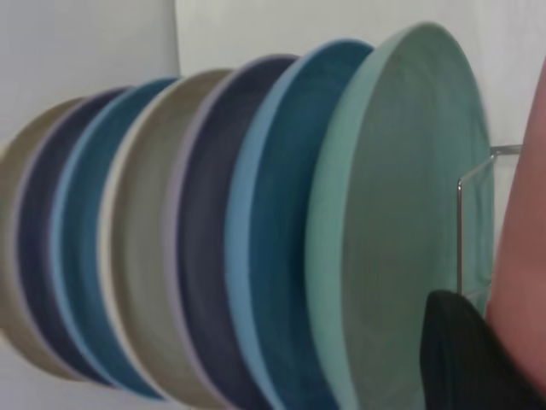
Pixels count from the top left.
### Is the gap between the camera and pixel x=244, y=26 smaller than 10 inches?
No.

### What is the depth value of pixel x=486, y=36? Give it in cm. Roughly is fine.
34 centimetres.

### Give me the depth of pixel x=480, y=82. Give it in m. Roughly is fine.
0.35 metres.

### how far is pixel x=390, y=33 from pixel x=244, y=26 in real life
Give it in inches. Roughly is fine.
5 inches.

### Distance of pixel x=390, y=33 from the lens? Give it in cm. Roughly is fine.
37 centimetres.

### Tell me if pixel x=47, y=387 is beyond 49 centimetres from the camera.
No.

